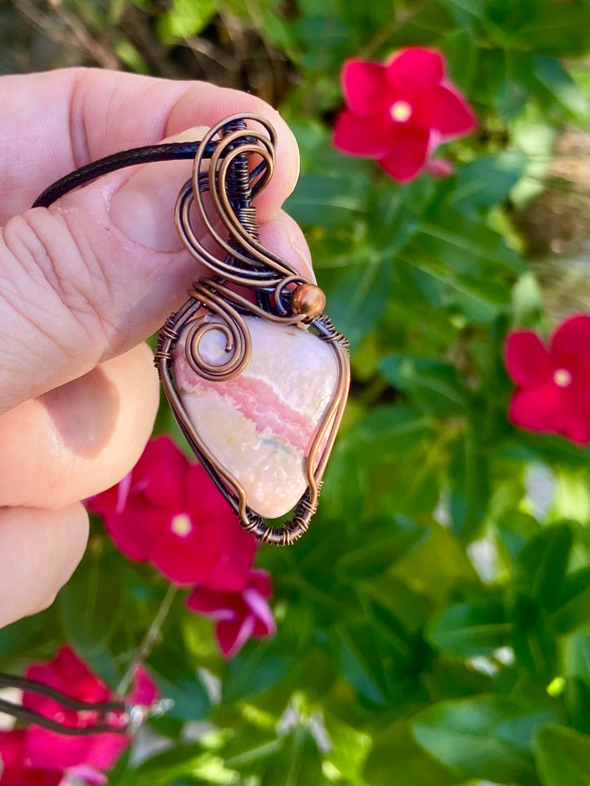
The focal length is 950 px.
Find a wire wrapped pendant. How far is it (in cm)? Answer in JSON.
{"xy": [244, 337], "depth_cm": 13.1}
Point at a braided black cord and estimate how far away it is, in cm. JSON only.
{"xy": [120, 164], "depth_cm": 13.3}
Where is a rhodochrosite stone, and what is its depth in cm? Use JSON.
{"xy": [262, 409], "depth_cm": 13.2}
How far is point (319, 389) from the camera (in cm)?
13.3
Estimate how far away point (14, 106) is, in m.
0.170
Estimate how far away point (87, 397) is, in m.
0.166
